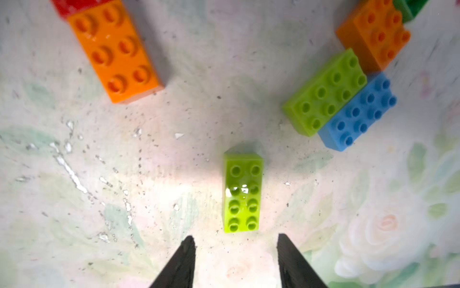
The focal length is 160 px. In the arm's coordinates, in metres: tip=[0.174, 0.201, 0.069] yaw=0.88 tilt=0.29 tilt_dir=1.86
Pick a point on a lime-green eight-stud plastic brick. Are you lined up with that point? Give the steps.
Lime-green eight-stud plastic brick: at (242, 192)
Going straight down, the gripper lands at: (225, 202)
Gap right in the picture ≈ 0.015 m
Gap up in the picture ≈ 0.009 m
Picture right, in the arm's axes = (cos(yaw), sin(yaw)) = (cos(0.88), sin(0.88)) = (0.637, 0.771)
Picture up, in the arm's axes = (-sin(yaw), cos(yaw)) = (-0.771, 0.637)
Move = gap right × picture right + gap up × picture up = 0.015 × (0.637, 0.771) + 0.009 × (-0.771, 0.637) = (0.003, 0.017) m
Goal = tip + move = (0.174, 0.201) + (0.003, 0.017) = (0.177, 0.218) m
Distance to move = √(0.003² + 0.017²) = 0.017 m
Lined up (within 0.02 m)? 0.017 < 0.02, so yes
